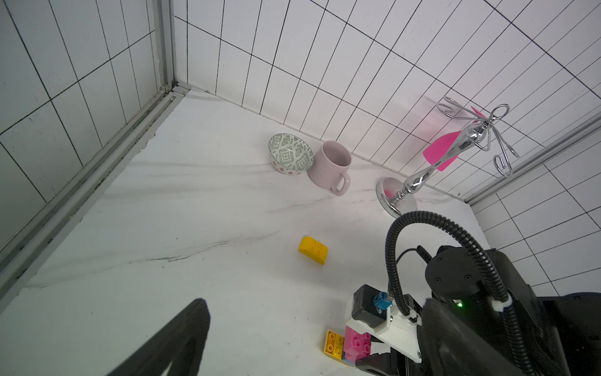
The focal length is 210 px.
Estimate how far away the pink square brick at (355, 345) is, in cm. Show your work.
Physical span ≈ 3.8 cm
Opposite edges: (343, 344), (370, 348)
Span in the image = √((370 - 343)² + (348 - 344)²) = 27 px
Depth = focal length · physical span / span in the image = 210 · 3.8 / 27 = 29.6 cm
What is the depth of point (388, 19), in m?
0.48
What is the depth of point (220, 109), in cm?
56.6
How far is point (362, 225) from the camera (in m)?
0.56
